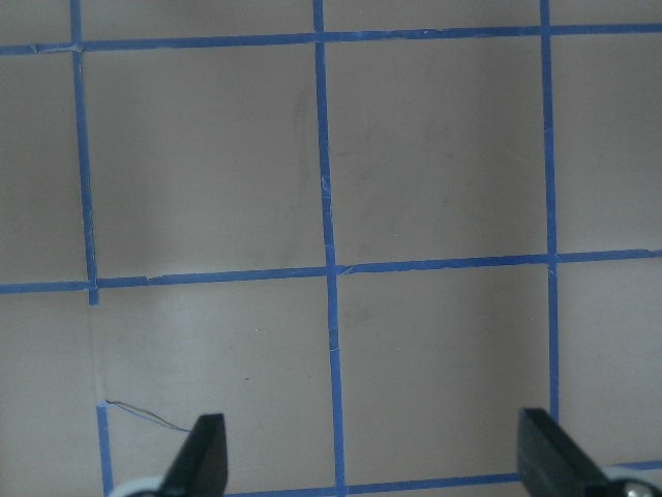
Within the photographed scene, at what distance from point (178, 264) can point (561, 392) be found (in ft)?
1.423

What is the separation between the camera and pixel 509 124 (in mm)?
502

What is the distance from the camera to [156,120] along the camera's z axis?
0.484 m

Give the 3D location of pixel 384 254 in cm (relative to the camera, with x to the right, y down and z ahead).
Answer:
(5.4, 0.6, 50.5)

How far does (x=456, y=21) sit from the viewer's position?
492mm

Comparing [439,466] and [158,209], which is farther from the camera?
[439,466]

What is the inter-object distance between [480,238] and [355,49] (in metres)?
0.235

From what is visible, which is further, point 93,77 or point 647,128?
point 647,128

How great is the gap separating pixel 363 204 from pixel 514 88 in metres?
0.198

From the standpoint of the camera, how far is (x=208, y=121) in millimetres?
487

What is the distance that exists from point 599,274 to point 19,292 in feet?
1.998

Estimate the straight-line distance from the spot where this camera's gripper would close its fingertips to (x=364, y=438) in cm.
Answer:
38.7

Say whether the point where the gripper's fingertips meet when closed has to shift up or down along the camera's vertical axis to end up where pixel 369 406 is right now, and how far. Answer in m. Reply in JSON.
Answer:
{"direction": "down", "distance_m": 0.111}

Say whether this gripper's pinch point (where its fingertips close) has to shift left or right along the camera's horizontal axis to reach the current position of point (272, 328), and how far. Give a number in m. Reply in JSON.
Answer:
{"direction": "left", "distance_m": 0.075}

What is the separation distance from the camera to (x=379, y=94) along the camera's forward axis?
1.619 feet

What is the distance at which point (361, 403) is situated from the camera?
20.28 inches

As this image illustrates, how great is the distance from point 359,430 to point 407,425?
5.2cm

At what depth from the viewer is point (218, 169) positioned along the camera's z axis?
1.610 ft

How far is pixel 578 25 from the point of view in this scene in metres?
0.499

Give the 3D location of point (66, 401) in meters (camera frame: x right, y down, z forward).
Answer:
(-0.277, 0.159, 0.499)

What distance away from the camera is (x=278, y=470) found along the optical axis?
1.692 feet

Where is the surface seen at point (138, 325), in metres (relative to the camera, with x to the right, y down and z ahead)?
(-0.202, 0.080, 0.498)

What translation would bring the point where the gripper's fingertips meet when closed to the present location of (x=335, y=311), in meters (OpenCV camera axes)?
(-0.009, 0.008, 0.347)

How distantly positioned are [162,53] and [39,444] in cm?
42.4
